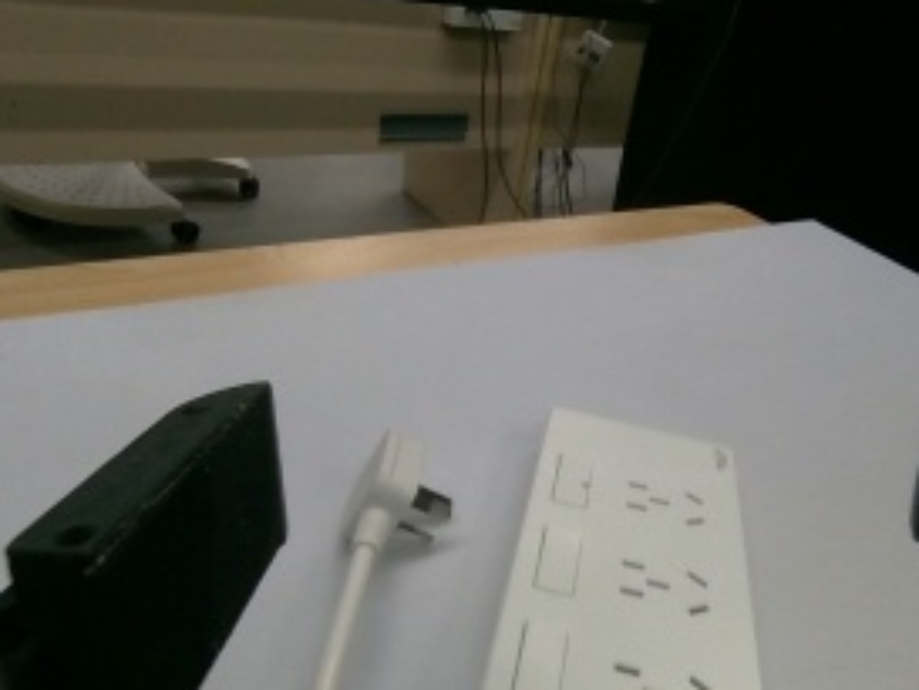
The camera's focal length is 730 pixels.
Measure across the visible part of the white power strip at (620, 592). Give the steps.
Real size ≈ 8.8 cm
Edge pixels: (506, 592), (749, 592)
Size in the image = 749 − 506 = 243 px
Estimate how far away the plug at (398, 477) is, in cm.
27.7
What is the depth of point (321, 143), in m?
1.451
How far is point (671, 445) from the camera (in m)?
0.325
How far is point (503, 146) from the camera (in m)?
1.672
